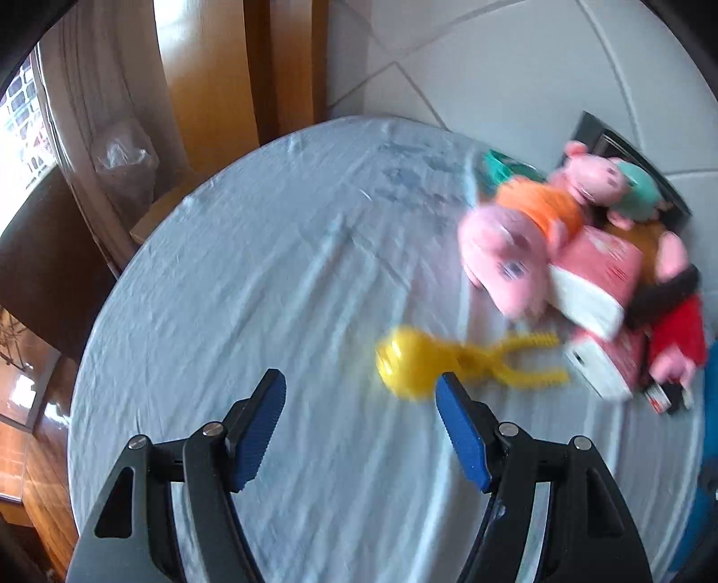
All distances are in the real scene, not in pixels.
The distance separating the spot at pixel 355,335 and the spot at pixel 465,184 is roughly 28.2 cm.
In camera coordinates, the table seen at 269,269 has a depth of 25.6 cm.
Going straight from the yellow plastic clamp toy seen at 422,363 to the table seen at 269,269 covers 16.7 cm.
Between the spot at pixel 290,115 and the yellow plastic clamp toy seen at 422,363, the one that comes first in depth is the yellow plastic clamp toy seen at 422,363.
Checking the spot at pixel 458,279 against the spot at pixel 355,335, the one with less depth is the spot at pixel 355,335.
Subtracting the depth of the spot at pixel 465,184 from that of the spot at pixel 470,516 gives -20.3 cm.
